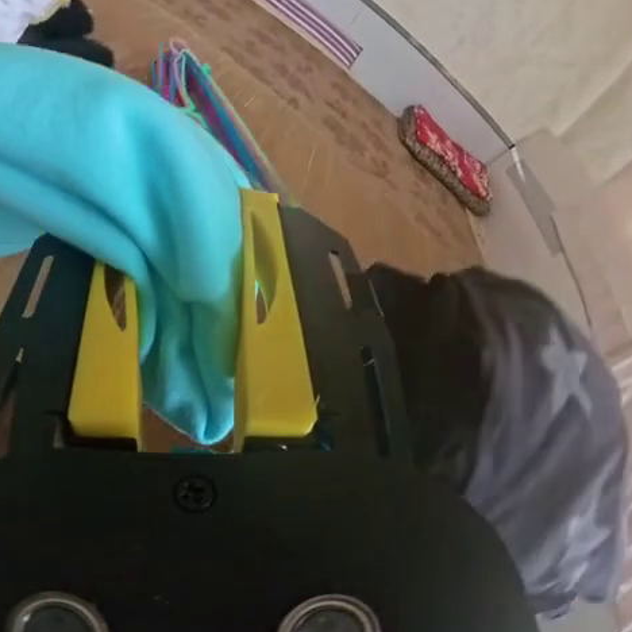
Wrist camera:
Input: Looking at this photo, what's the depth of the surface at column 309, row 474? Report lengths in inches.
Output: 2.3 in.
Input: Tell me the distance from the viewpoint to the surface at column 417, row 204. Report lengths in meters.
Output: 1.443 m.
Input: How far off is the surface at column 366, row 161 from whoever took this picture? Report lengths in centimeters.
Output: 130.2 cm.
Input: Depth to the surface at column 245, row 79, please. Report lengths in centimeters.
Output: 97.6 cm.
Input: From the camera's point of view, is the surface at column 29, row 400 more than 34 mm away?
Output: Yep.
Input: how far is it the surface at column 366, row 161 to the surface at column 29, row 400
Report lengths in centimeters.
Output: 138.6 cm.
